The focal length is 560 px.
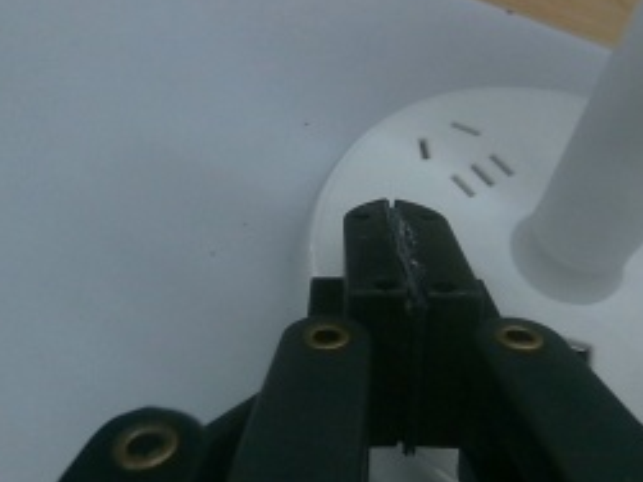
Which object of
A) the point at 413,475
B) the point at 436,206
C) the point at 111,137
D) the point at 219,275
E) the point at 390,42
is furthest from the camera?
the point at 390,42

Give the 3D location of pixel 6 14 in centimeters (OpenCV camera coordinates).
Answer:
(-12.4, -9.0, 21.8)

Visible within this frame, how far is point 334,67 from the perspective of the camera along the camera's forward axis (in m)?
0.205

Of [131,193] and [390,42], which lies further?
[390,42]

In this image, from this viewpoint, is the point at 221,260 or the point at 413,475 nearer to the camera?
the point at 413,475

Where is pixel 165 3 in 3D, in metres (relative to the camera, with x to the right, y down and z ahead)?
(-0.064, -0.097, 0.225)

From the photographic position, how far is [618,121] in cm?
8.6

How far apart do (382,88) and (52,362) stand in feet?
0.448

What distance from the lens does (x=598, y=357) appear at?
11.1cm

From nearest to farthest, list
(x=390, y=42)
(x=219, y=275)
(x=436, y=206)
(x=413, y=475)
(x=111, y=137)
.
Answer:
1. (x=413, y=475)
2. (x=436, y=206)
3. (x=219, y=275)
4. (x=111, y=137)
5. (x=390, y=42)

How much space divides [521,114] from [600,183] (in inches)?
2.33

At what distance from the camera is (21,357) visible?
139mm

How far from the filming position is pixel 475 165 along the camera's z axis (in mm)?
138

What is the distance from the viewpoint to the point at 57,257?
0.511 ft

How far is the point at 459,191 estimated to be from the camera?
134mm

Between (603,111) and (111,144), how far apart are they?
14.6cm

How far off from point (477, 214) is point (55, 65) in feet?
0.530

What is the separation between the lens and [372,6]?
0.228 m

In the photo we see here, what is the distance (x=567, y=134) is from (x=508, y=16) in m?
0.106

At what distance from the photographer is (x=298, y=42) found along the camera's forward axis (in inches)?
8.39

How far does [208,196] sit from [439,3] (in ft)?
0.446

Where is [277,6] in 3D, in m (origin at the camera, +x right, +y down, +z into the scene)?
(-0.018, -0.097, 0.226)
